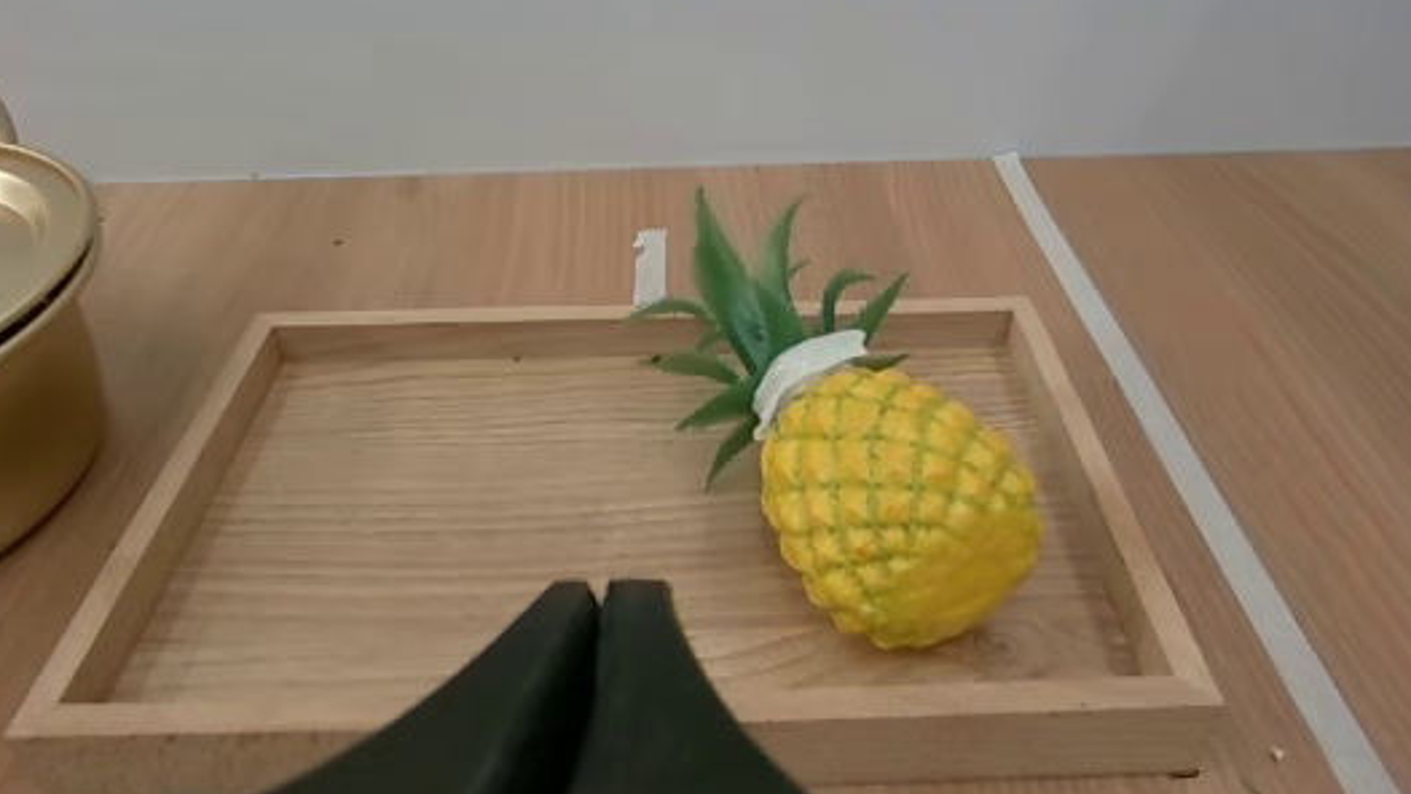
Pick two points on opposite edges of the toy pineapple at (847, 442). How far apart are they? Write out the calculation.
Actual size ≈ 12.9 cm
Edge pixels: (696, 203), (966, 628)
Apparent size = sqrt((966 - 696)^2 + (628 - 203)^2) = 504 px
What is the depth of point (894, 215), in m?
0.443
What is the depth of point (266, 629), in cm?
25.8
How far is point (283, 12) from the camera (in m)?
0.434
